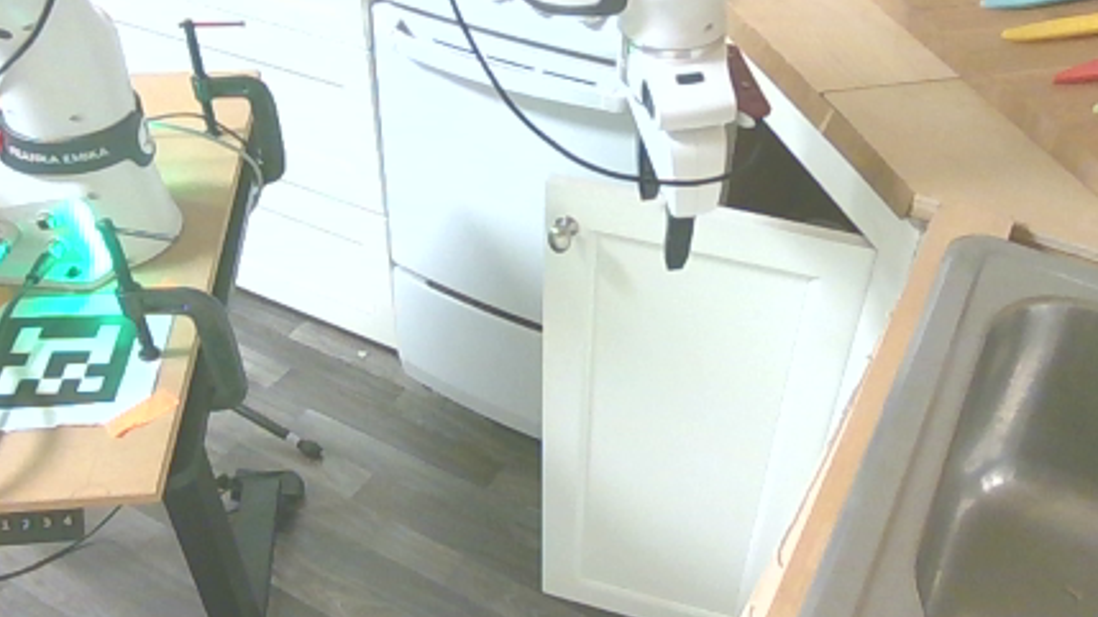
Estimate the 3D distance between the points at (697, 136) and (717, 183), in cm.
4.3
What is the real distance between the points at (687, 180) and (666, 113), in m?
0.059
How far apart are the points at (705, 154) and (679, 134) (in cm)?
2.6
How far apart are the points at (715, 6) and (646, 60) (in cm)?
6.5
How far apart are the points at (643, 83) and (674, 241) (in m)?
0.167
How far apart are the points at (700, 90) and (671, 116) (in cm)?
3.1
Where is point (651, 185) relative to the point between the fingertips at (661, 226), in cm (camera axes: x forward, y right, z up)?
1.6, -0.9, 4.0
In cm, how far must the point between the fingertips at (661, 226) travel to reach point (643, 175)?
5.2
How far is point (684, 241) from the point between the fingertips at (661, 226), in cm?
5.9
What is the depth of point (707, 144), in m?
0.773
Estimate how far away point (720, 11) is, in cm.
76.8
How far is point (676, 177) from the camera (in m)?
0.782
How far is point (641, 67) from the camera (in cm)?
77.8
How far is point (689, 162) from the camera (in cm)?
77.6
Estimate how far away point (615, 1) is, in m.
0.746
